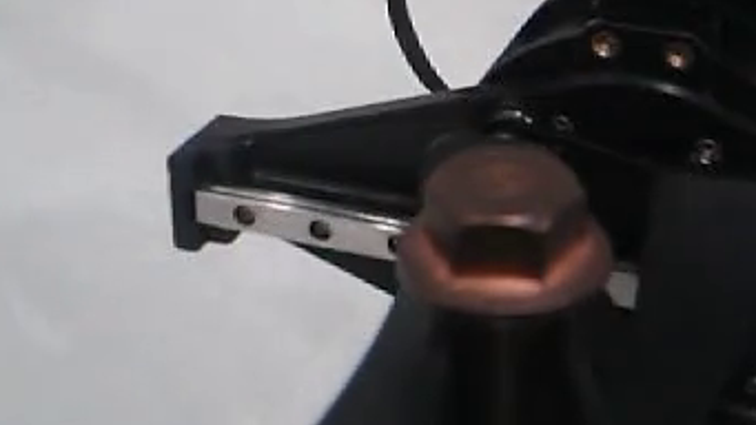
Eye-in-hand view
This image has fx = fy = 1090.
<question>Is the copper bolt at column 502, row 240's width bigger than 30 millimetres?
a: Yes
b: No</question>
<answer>b</answer>
